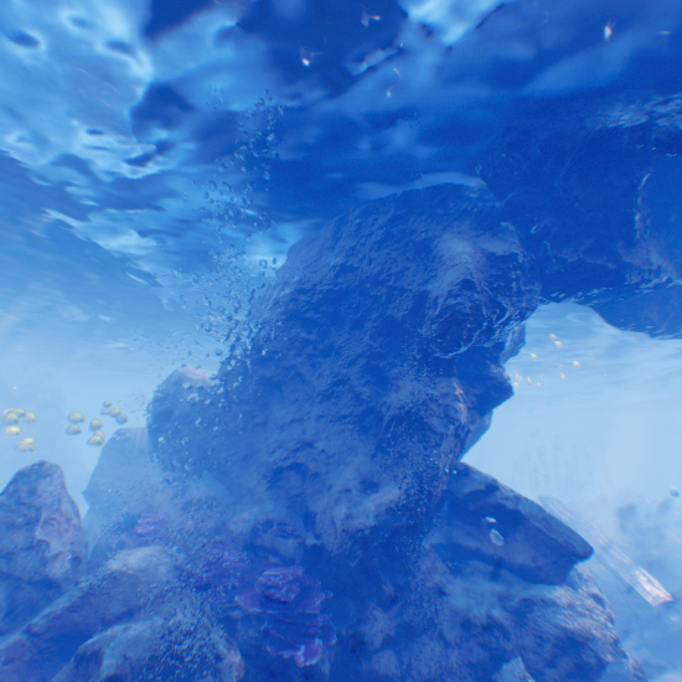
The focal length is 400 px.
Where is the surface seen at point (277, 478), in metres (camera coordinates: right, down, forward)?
(-1.82, 3.90, 11.58)

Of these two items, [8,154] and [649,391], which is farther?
[649,391]

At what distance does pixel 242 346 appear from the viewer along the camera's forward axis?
13100mm

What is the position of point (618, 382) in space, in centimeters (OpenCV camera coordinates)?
(2601, 382, 3718)

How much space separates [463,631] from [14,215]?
17448 millimetres

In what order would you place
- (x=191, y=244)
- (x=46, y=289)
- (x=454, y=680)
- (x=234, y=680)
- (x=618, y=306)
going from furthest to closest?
(x=46, y=289) > (x=191, y=244) > (x=618, y=306) > (x=454, y=680) > (x=234, y=680)

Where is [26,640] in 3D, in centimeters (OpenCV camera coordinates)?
(-612, 581, 807)

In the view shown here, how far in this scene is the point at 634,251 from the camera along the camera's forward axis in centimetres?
915

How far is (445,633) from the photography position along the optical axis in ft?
28.2

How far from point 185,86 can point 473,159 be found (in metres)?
6.72

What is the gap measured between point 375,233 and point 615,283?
6.15 meters

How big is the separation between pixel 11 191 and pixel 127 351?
23.0m

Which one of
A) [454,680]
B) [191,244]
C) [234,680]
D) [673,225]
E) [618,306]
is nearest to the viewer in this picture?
[234,680]

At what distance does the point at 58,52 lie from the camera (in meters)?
7.36

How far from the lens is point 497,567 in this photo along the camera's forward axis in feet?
32.7

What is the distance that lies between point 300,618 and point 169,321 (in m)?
19.8

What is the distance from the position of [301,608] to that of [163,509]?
6.23 m

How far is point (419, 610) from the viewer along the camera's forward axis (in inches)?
355

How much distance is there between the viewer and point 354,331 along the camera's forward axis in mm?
11886

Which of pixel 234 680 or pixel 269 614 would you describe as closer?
pixel 234 680

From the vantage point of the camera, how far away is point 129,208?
12426 mm

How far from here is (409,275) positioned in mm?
10739

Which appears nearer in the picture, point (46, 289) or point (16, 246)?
point (16, 246)
